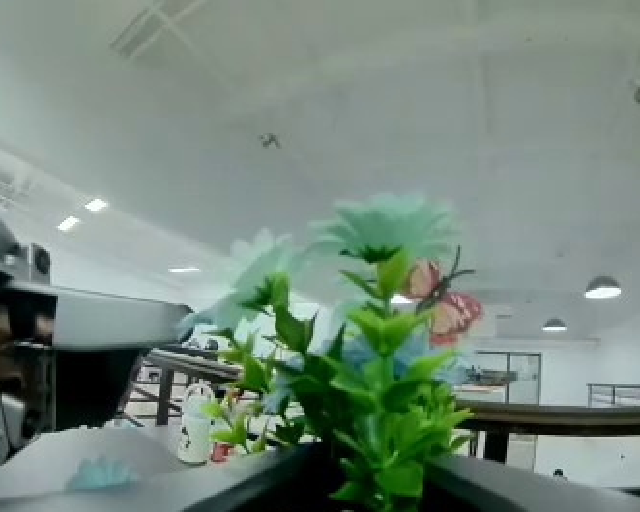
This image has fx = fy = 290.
What's the depth of the surface at (401, 62) in this frame? Measure in metres.
2.36
the camera and the surface at (499, 246) less than 6 meters apart? Return a boolean.
true
What's the distance from my viewpoint to the surface at (171, 74)? Measure in metres.
2.77
